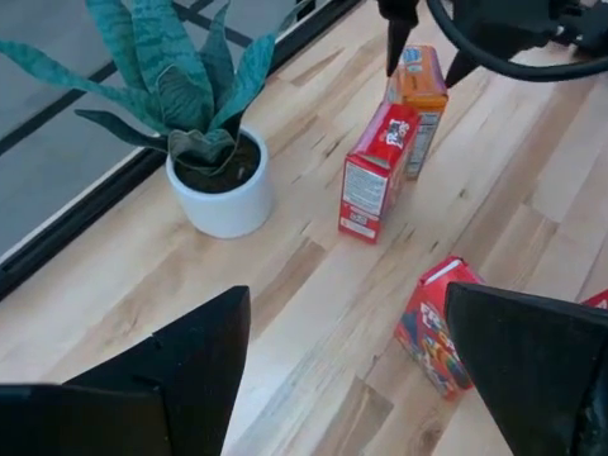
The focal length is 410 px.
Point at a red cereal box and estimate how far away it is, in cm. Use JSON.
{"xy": [376, 157], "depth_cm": 32.9}
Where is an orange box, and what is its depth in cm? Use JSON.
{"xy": [416, 88], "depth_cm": 36.5}
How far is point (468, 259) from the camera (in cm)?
42.2
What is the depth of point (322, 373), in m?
0.36
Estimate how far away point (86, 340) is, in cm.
37.7
